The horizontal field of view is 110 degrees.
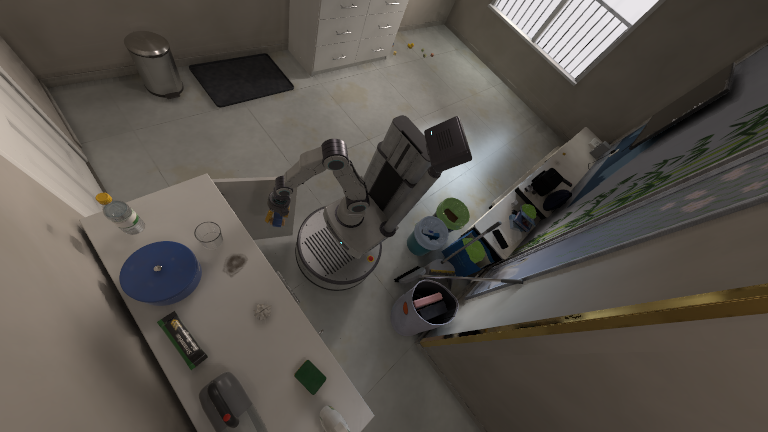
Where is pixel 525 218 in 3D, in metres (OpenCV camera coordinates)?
(1.110, 0.020, 2.135)

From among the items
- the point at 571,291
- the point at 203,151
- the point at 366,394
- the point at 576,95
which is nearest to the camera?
the point at 571,291

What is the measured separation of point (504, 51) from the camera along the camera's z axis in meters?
3.854

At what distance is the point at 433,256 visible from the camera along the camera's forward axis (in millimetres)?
2282

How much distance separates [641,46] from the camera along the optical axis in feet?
9.513

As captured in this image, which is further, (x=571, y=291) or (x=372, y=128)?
(x=372, y=128)

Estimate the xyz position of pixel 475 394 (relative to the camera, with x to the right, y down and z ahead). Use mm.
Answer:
(546, 1066, 1624)

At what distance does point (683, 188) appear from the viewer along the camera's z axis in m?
1.124

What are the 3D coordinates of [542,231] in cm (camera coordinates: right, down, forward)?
(122.4, 12.0, 210.0)

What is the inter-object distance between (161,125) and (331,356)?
215.1 centimetres

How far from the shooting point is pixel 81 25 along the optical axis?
1.757 m

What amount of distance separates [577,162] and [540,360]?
250.5 cm

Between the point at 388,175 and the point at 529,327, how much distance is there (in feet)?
2.798

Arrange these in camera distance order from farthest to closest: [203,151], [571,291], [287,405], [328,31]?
[328,31] > [203,151] > [571,291] > [287,405]

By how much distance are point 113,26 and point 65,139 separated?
897 millimetres

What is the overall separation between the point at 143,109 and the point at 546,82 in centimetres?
442.6

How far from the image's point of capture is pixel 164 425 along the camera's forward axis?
687 millimetres

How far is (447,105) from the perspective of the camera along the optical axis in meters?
3.324

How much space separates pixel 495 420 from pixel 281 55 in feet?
11.529

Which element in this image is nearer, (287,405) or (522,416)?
(287,405)

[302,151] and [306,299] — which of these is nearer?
[306,299]

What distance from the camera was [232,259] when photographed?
1.036 meters

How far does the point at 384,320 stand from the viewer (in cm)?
191.2
